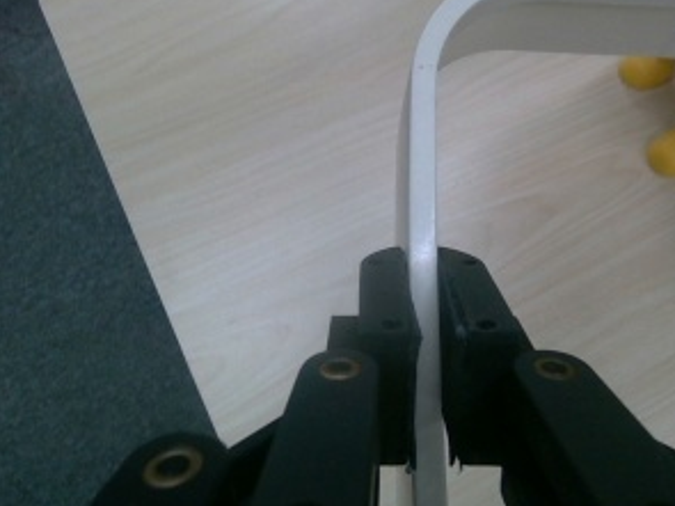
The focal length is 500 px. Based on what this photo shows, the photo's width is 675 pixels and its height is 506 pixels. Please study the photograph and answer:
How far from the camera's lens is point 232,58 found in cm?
40.7

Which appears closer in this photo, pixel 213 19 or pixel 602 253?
pixel 602 253

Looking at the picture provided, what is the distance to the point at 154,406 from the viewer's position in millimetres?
975

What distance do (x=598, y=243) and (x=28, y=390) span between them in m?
1.04

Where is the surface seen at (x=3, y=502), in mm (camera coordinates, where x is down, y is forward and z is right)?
(457, 942, -610)

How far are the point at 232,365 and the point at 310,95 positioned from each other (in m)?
0.21

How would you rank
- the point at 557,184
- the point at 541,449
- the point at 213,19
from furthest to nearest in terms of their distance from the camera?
the point at 213,19
the point at 557,184
the point at 541,449

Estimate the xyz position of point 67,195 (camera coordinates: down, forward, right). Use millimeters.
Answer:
(-121, 1089, -569)

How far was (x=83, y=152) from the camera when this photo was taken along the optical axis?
1113 millimetres

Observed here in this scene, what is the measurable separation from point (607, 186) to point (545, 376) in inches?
14.42

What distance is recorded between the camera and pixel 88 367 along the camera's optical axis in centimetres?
99.7

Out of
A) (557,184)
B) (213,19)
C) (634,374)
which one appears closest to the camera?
(634,374)

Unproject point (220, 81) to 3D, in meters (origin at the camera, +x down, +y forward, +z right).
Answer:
(-0.136, 0.401, -0.092)

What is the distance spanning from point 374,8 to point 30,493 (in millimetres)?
1026

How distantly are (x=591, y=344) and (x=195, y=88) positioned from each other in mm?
358

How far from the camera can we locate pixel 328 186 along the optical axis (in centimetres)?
37.8

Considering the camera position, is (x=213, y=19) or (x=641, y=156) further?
(x=213, y=19)

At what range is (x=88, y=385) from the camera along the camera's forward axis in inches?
38.91

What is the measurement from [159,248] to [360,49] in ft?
0.74

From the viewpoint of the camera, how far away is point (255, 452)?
66 mm

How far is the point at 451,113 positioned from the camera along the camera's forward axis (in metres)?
0.39

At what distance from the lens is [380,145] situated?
387mm

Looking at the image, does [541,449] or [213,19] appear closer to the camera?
[541,449]
